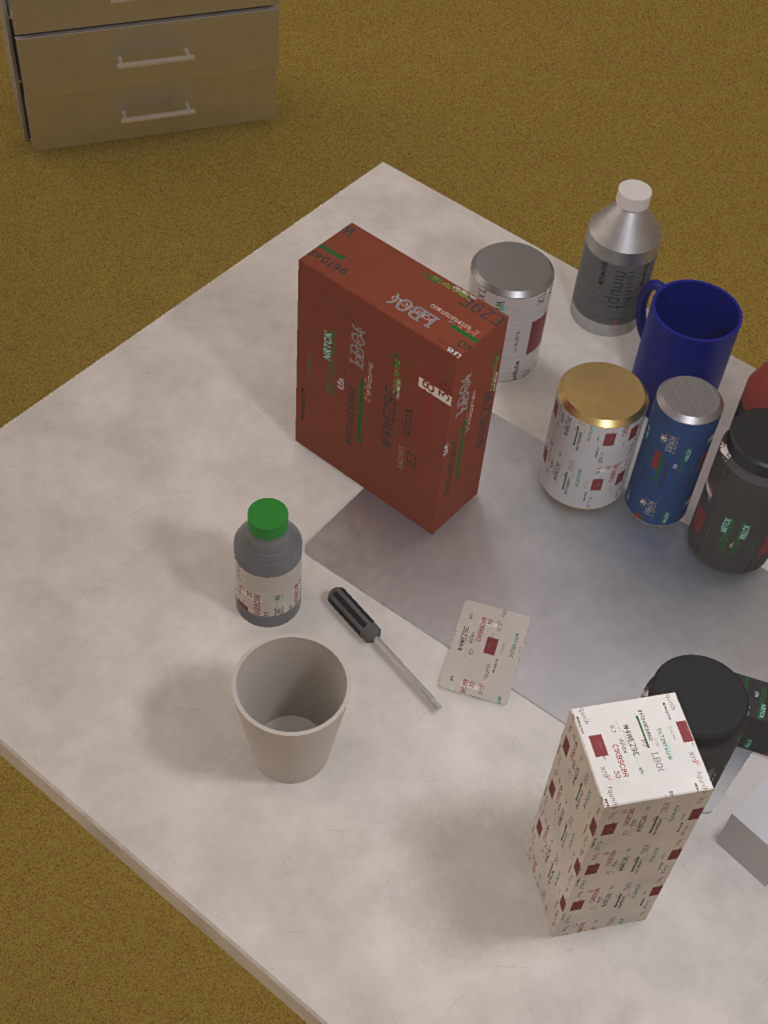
Need the closer of the can at (517, 295) and the box at (615, 812) to the camera. Reply in plain English.

Pretty sure it's the box.

What's the z-distance of the bottle at (268, 565) from the camera? Reply in plain English.

Looks like 101.1 cm.

Depth reading at pixel (498, 282)? Reply in plain English.

Pixel (498, 282) sits about 118.0 cm away.

